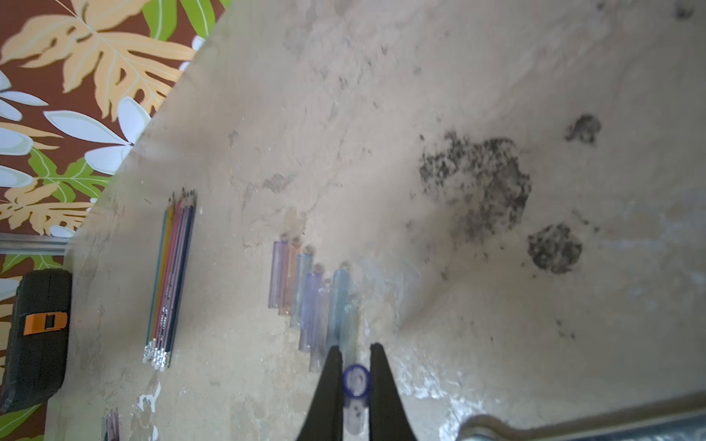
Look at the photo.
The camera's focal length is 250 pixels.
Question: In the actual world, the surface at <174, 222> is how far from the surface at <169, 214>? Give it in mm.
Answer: Roughly 17 mm.

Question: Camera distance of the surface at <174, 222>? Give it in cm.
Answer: Roughly 30.6 cm.

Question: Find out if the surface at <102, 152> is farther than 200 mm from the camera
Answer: Yes.

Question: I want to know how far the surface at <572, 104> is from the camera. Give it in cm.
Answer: Roughly 10.8 cm.

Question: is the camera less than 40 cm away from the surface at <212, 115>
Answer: Yes.

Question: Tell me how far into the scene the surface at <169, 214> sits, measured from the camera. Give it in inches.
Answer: Roughly 12.4 in.

